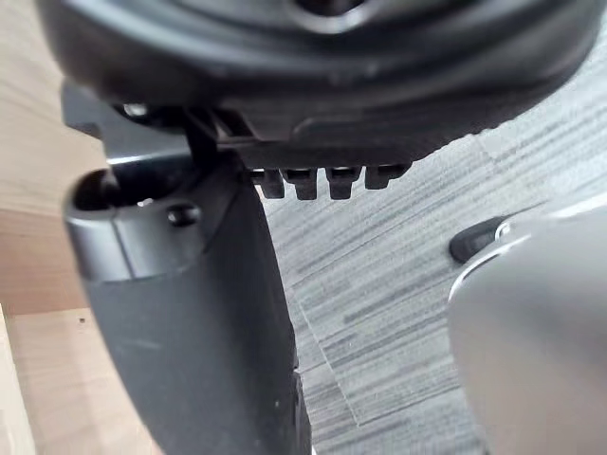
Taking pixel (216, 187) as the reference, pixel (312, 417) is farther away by 539 mm.
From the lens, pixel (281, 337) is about 74 mm away.
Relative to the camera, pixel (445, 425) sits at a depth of 508 mm.
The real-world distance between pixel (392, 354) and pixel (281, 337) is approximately 548 mm.
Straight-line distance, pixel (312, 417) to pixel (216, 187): 670 mm.
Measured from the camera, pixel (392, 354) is 551 mm away.
